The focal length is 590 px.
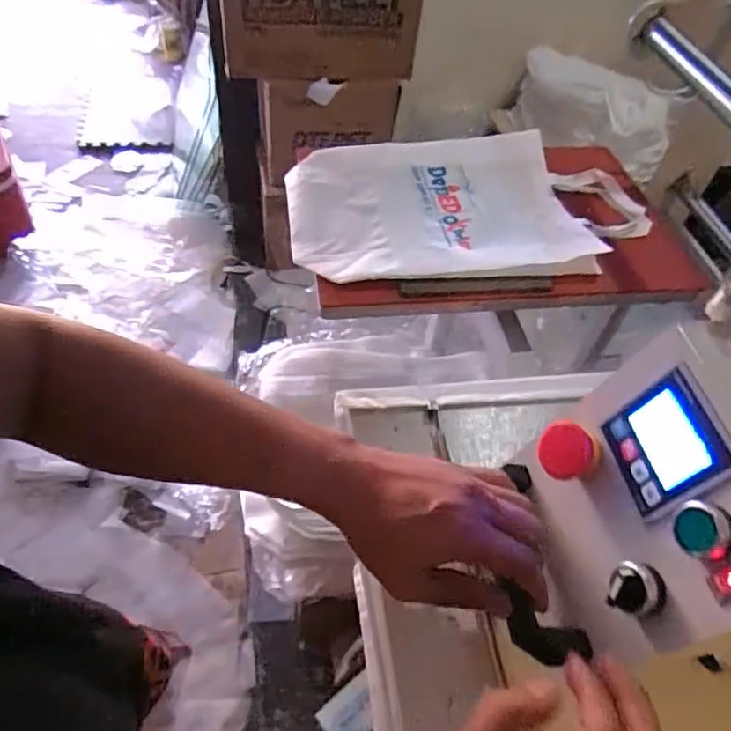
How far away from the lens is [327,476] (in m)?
0.391

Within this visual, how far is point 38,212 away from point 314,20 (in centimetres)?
141.7

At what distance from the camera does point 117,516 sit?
5.224 ft

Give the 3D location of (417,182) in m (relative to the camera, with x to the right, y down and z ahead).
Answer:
(0.091, -0.318, 1.024)

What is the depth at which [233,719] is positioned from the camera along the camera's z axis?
4.235ft

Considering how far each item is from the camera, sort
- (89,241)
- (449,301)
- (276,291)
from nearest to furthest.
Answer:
(449,301) → (276,291) → (89,241)

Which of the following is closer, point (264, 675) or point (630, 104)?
point (264, 675)

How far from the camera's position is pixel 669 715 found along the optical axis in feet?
1.368

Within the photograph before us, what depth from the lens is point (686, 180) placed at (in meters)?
1.159

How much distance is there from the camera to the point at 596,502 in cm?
38.5

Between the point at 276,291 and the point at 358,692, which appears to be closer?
the point at 358,692

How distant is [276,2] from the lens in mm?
1587

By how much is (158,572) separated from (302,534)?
822 mm

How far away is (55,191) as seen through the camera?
2433mm

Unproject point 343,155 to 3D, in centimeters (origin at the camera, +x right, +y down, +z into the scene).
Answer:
(-3.9, -38.2, 107.0)

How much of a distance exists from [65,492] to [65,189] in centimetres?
144.0

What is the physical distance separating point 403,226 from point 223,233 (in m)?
1.517

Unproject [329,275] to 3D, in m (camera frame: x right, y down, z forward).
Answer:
(-0.052, -0.132, 0.857)

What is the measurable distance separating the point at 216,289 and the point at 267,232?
294mm

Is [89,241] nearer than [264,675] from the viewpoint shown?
No

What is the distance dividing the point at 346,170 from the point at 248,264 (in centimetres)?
120.3

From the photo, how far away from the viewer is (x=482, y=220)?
99.5cm

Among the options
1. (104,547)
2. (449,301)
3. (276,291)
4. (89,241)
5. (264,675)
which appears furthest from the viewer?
(89,241)
